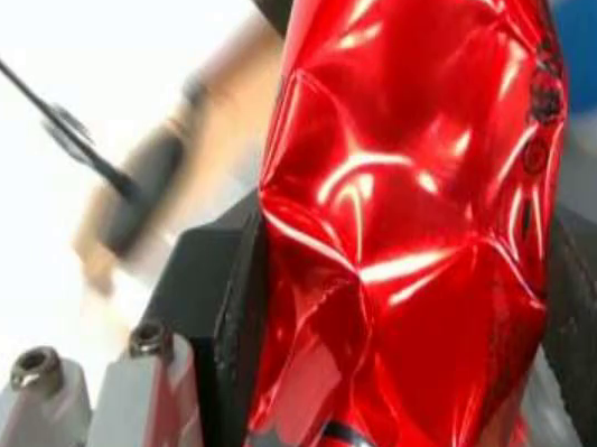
distance camera to the spot at 202,338 (centimetres) = 8.7
the spot at 119,17 observed depth (centimetres) = 79.1
the spot at 183,170 distance from the spot at 242,47 (centimetres) = 15.3
range to the spot at 263,77 (centimetres) = 65.5
depth to the spot at 212,1 (centimetres) = 71.5
